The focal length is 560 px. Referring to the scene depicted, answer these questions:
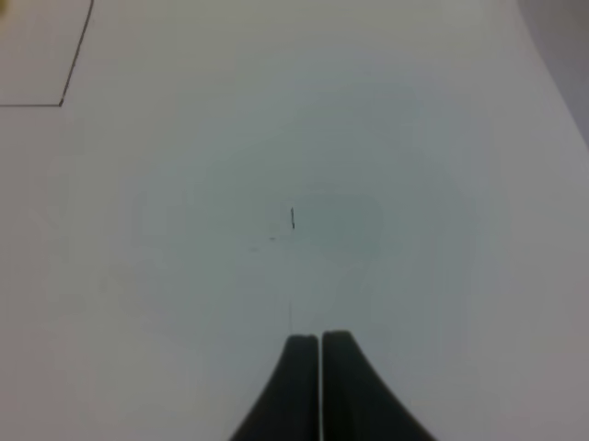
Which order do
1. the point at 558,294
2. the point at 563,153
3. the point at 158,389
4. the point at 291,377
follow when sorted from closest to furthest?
the point at 291,377
the point at 158,389
the point at 558,294
the point at 563,153

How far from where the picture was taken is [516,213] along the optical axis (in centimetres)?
48.8

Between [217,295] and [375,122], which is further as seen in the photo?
[375,122]

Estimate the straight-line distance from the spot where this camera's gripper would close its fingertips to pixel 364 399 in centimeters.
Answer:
3.3

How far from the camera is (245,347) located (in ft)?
1.268

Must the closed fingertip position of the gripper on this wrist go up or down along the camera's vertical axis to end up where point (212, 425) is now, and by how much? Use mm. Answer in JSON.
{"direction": "down", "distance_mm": 98}

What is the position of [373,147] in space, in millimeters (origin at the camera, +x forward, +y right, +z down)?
(522, 71, -69)

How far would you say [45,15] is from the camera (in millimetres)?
598

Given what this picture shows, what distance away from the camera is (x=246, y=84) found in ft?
1.842

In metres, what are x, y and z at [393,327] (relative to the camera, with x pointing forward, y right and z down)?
(0.407, 0.070, 0.077)

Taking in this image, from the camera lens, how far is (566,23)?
2.190 ft

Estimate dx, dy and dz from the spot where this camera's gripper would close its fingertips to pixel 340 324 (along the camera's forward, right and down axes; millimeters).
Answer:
(284, 30, 45)

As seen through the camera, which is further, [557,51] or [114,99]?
[557,51]

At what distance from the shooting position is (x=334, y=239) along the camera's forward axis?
0.452 meters

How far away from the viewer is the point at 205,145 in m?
0.503

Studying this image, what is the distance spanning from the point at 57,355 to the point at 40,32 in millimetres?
365

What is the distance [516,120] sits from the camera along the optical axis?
56.6cm

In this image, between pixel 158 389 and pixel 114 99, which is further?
pixel 114 99

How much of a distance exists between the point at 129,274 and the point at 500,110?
1.300 ft

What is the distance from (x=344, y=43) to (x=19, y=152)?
34.8 cm

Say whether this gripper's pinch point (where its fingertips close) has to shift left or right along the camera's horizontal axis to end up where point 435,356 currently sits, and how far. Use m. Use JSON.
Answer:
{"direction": "right", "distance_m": 0.095}

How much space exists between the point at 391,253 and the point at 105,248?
22.2cm

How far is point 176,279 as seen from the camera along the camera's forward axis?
41.5 centimetres

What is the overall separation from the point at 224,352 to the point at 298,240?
111 mm

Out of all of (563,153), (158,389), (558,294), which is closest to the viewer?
(158,389)

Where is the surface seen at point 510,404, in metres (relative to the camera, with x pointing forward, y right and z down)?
(0.380, 0.143, 0.123)

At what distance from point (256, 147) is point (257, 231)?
9.5cm
